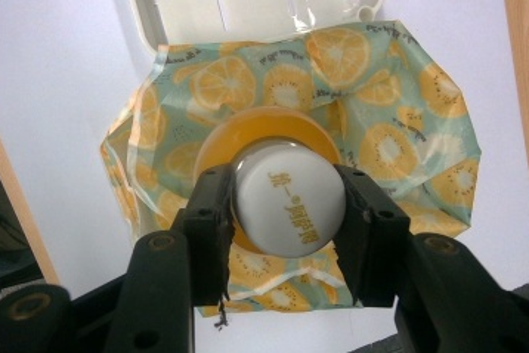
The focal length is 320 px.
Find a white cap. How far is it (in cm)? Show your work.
Location: (288, 200)
Edges: (235, 199), (345, 199)
Size in pixels = 345 − 235 = 110 px
Actual size ≈ 3.1 cm
Depth = focal length × actual size ÷ size in pixels = 320 × 3.1 ÷ 110 = 9.0 cm
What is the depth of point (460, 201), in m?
0.234
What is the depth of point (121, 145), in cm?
24.8
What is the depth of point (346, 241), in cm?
9.1
